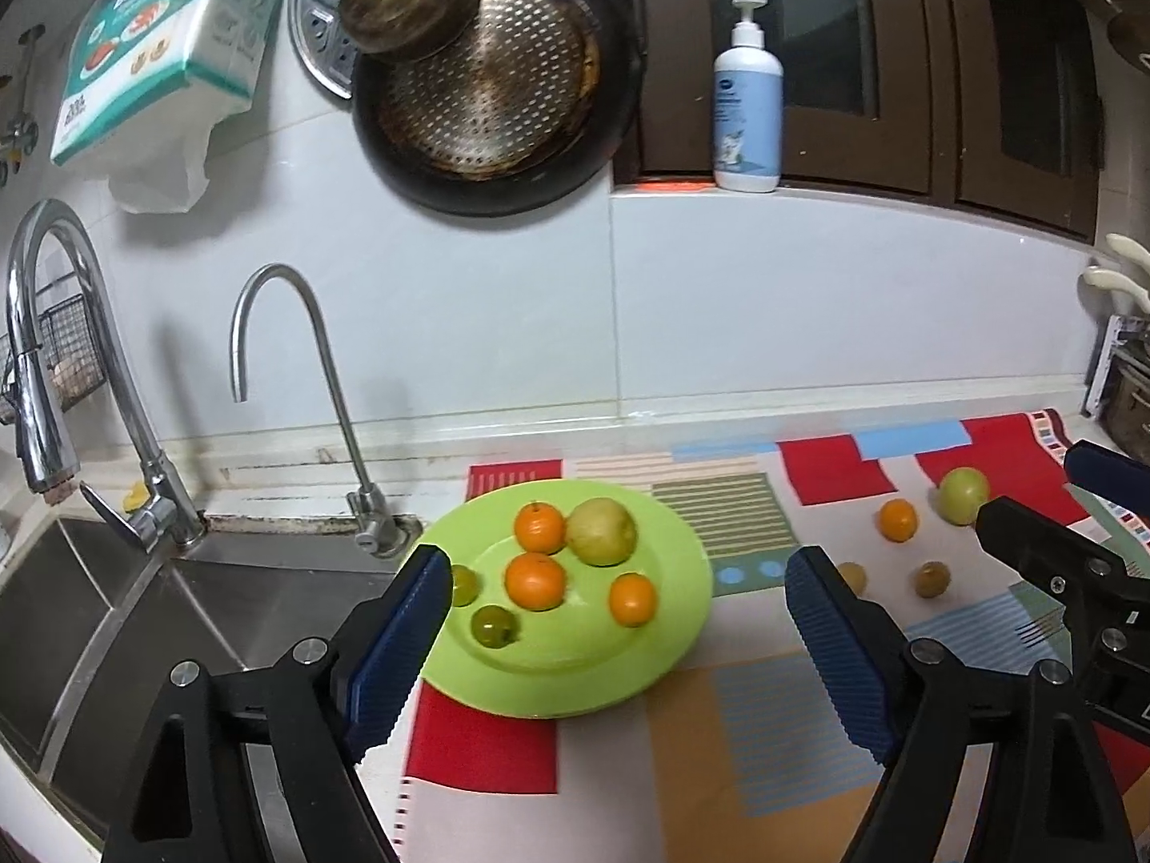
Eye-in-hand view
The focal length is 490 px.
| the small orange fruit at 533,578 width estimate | 1.5 in. |
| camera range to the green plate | 10.7 in. |
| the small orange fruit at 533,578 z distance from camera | 11.7 in. |
